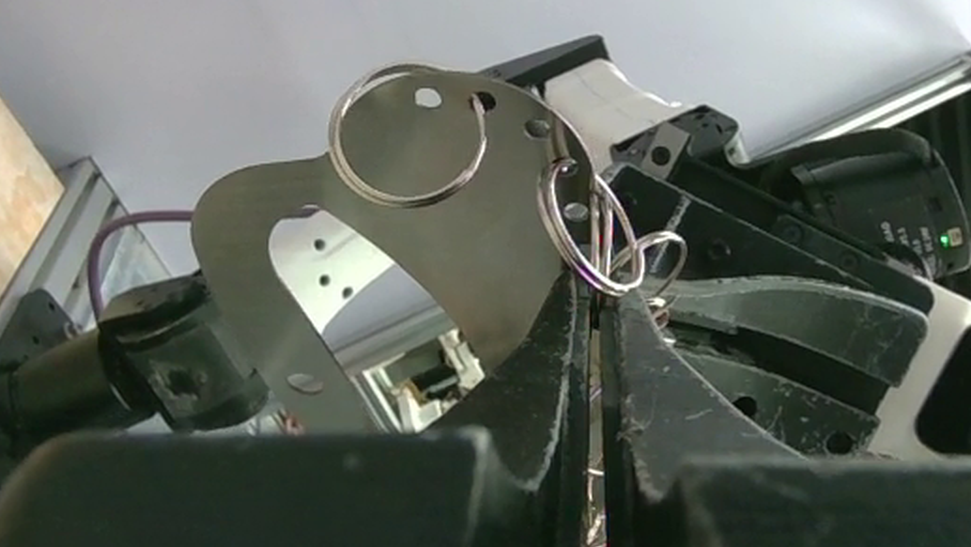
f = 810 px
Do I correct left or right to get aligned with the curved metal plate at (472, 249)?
left
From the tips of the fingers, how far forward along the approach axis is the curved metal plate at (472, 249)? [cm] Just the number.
1.7
